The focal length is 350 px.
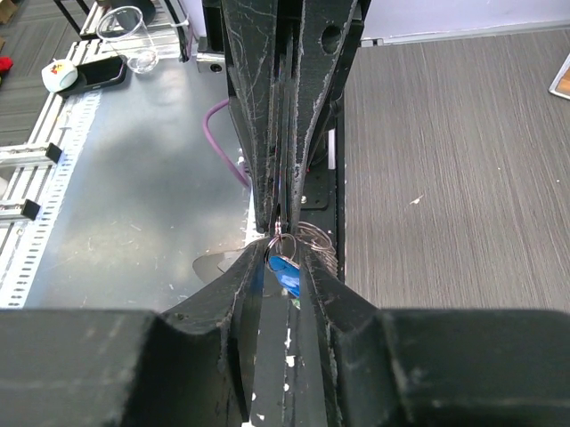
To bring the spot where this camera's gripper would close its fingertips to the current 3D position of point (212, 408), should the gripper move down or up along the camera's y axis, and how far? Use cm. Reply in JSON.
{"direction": "down", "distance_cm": 1.8}

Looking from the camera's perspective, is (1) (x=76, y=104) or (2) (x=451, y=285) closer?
(2) (x=451, y=285)

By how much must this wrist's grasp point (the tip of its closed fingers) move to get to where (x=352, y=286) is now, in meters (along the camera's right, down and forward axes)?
(0.087, 0.077, 0.297)

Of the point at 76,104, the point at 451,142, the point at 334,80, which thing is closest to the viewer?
the point at 334,80

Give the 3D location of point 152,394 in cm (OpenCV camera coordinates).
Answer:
(-1.4, 2.0, 3.7)

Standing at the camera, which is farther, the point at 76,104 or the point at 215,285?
the point at 76,104

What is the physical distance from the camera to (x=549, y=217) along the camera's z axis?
1.457ft

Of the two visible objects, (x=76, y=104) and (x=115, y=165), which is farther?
(x=76, y=104)

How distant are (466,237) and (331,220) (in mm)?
176

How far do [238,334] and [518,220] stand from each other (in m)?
0.49

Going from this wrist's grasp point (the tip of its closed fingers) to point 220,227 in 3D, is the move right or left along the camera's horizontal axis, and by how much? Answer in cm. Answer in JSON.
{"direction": "left", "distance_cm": 9.4}

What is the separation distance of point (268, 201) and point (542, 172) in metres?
0.49

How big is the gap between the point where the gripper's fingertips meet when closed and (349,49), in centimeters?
10.0

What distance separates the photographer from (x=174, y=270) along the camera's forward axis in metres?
0.49

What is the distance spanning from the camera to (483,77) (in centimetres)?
55.8

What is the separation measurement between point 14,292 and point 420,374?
2.156 feet

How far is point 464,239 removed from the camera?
17.68 inches

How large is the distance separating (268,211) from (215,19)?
9.0 cm

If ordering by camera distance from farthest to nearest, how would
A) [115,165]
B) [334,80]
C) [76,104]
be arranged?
[76,104] → [115,165] → [334,80]

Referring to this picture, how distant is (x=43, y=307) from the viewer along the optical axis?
504 mm

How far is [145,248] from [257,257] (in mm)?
439

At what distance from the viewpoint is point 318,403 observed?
0.08 meters

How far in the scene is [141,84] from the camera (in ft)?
2.22

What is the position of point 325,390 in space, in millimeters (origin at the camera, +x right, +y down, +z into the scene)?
(7, 32, 63)

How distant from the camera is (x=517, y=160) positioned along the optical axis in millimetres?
485

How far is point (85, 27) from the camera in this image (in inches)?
31.54

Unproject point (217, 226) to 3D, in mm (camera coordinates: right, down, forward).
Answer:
(-101, 20, 517)
